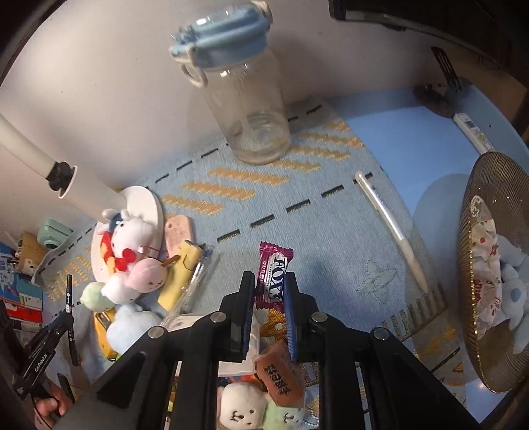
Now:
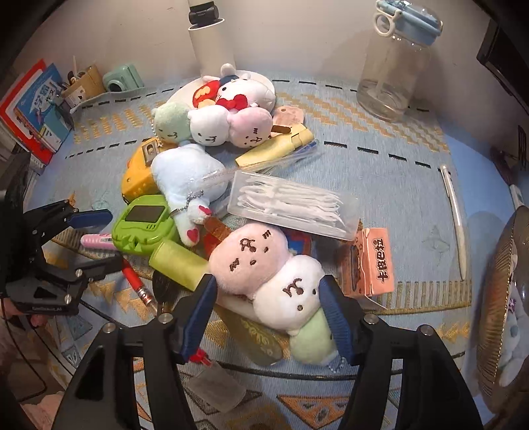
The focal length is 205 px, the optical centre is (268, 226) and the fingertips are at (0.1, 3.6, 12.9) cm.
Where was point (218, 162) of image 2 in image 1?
[146, 314]
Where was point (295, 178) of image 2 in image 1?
[208, 295]
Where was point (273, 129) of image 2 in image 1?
[166, 263]
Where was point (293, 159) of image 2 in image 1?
[198, 279]
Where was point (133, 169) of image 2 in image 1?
[101, 336]
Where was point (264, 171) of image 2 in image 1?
[181, 302]
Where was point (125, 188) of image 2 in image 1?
[105, 353]
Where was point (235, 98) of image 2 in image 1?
[124, 254]
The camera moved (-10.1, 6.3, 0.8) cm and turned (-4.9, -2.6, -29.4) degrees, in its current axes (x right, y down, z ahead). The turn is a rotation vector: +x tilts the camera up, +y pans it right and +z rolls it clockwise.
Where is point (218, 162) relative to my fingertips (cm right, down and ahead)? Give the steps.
In image 1: (146, 314)
Lens distortion: too large to triangulate
Depth: about 16.9 cm
Right of the camera: about -4.4 cm
Down from the camera: about -5.6 cm
From the fingertips = (right, down, depth) - fingertips = (-4.4, -5.6, 16.9) - (0.1, 3.6, 12.9) = (-4.5, -9.2, 4.0) cm
Between the fingers? no
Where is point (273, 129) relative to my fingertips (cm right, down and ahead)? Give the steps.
In image 1: (166, 263)
Lens distortion: too large to triangulate
Depth: about 18.0 cm
Right of the camera: about 0.5 cm
Down from the camera: about -9.2 cm
From the fingertips = (right, down, depth) - fingertips = (0.5, -9.2, 18.0) - (0.1, 3.6, 12.9) = (0.4, -12.8, 5.1) cm
Between the fingers? no
